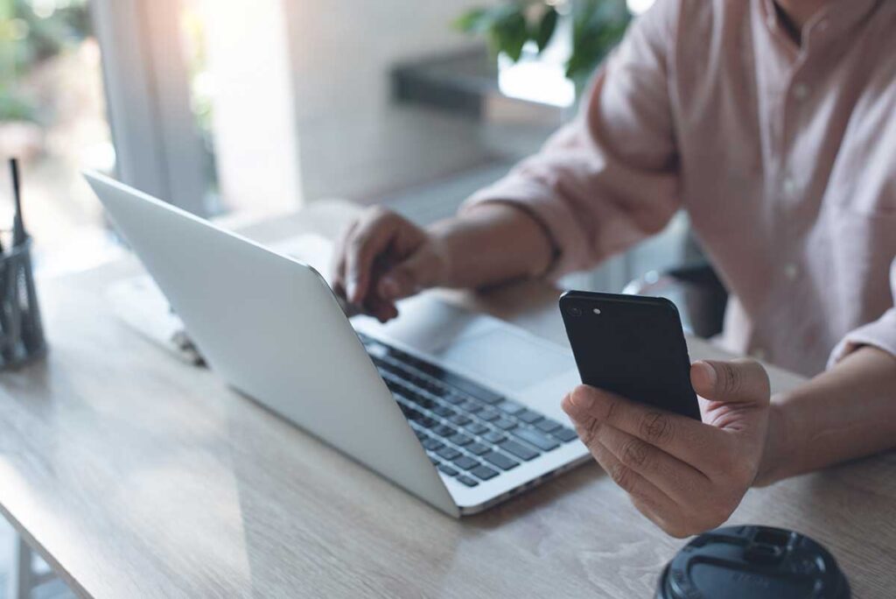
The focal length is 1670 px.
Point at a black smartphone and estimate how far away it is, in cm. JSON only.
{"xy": [632, 347], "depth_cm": 93.9}
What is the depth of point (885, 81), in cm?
131.0
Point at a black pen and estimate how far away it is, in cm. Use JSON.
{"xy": [17, 204], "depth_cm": 124.4}
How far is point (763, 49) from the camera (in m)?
1.39
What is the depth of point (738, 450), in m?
0.97
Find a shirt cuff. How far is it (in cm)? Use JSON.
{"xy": [544, 217], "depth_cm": 142.9}
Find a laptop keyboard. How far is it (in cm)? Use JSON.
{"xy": [464, 418], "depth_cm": 113.4}
